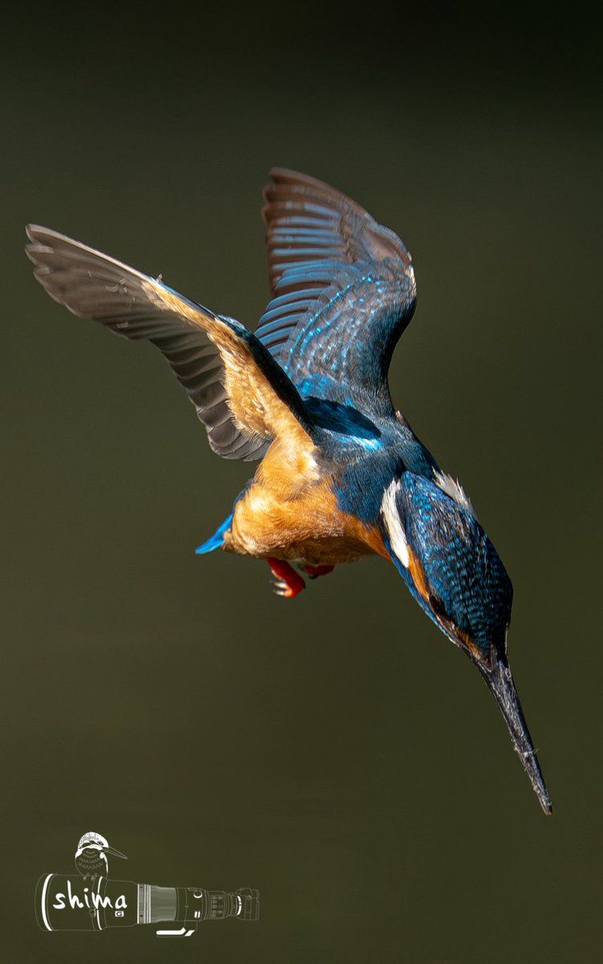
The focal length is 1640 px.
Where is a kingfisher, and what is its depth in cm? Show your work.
Position in the image: (316, 418)
Endpoints: (37, 226), (547, 809)
Span in pixels = √((547 − 37)² + (809 − 226)²) = 775 px
Real span ≈ 17.3 cm
Depth = focal length × real span / span in pixels = 1640 × 17.3 / 775 = 36.6 cm
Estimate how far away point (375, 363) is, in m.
0.392
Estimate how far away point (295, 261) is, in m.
0.427
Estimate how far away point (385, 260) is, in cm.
42.0
